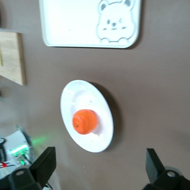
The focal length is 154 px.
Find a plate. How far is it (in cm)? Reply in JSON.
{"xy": [103, 136], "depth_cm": 44.7}
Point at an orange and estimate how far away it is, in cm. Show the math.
Pixel: (84, 121)
Opposite edges: (72, 121), (98, 121)
Apparent span = 98 - 72 = 26 px
Real span ≈ 7.4 cm
Distance from the camera = focal length × real span / apparent span = 154 × 7.4 / 26 = 43.8 cm
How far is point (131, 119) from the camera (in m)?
0.398
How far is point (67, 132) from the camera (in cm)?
60.5
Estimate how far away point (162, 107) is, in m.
0.337
